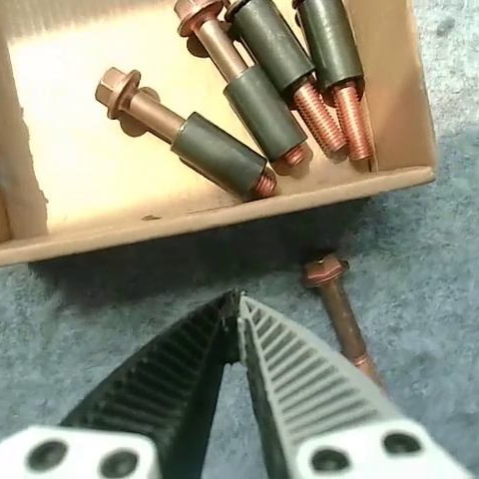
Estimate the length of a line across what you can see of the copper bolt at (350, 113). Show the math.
Actual size: about 3.2 cm
Endpoints: (343, 83), (362, 160)
Size in the image = sqrt((362 - 343)^2 + (160 - 83)^2) = 79 px
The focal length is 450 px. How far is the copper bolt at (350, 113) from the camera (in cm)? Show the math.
Distance = focal length * actual size / size in the image = 450 * 3.2 / 79 = 18.2 cm
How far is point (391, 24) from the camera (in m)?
0.159
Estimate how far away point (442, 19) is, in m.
0.202
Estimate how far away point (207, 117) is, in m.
0.187
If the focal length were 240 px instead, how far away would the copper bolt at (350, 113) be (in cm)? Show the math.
Distance = focal length * actual size / size in the image = 240 * 3.2 / 79 = 9.7 cm
